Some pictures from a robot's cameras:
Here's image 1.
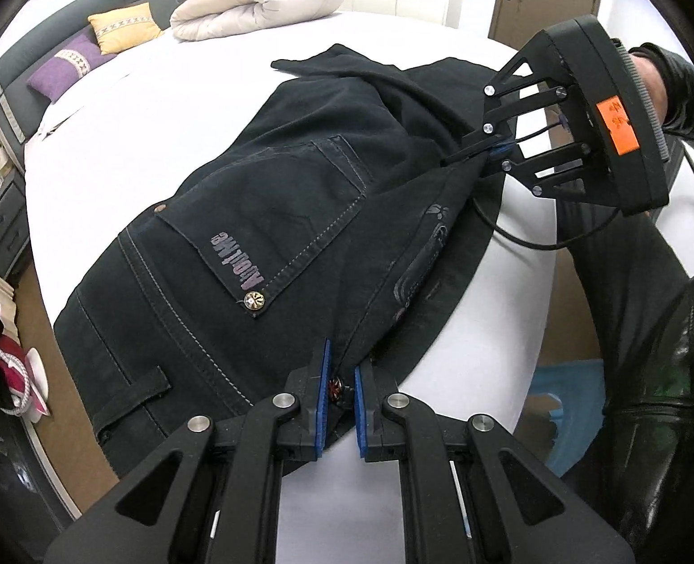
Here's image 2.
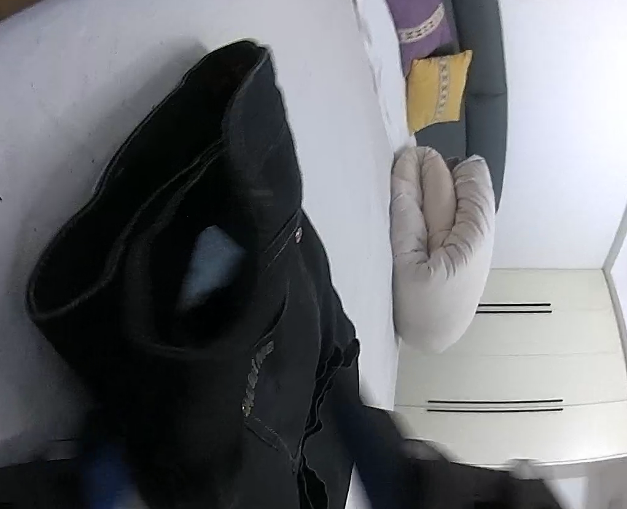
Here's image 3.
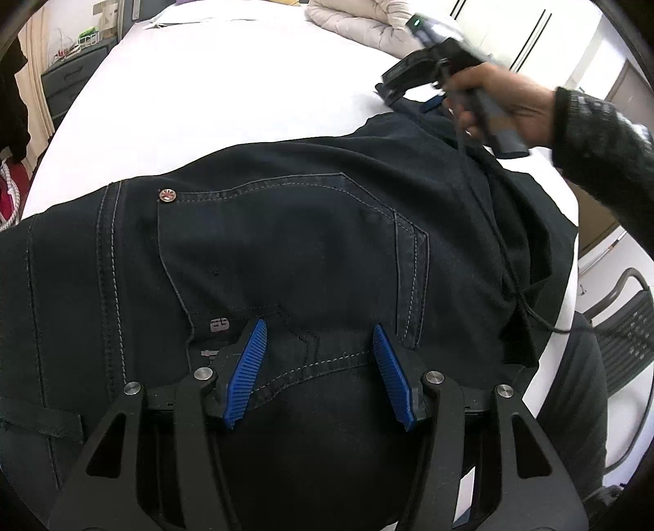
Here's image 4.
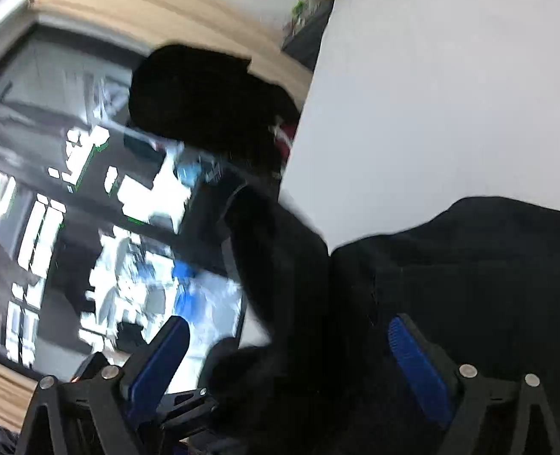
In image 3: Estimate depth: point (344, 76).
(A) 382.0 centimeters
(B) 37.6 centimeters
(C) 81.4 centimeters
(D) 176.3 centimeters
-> (B) 37.6 centimeters
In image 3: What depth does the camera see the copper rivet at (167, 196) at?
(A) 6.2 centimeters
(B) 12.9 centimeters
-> (B) 12.9 centimeters
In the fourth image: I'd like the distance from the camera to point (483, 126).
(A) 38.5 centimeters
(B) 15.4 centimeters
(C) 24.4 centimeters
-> (B) 15.4 centimeters
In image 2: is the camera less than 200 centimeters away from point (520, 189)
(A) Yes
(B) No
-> (B) No
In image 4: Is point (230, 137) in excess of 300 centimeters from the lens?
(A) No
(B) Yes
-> (A) No
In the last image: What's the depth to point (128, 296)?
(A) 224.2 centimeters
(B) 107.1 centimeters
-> (A) 224.2 centimeters
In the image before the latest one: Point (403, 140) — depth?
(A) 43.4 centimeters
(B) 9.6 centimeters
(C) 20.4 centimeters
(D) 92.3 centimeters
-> (C) 20.4 centimeters
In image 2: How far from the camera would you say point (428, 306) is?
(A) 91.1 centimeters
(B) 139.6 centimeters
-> (B) 139.6 centimeters
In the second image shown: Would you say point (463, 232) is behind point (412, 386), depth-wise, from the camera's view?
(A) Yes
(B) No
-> (B) No
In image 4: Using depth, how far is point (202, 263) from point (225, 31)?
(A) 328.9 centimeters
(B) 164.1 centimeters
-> (B) 164.1 centimeters
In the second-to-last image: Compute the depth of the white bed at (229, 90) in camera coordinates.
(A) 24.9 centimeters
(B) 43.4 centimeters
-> (A) 24.9 centimeters
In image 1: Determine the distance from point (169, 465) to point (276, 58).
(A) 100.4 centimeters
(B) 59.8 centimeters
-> (B) 59.8 centimeters
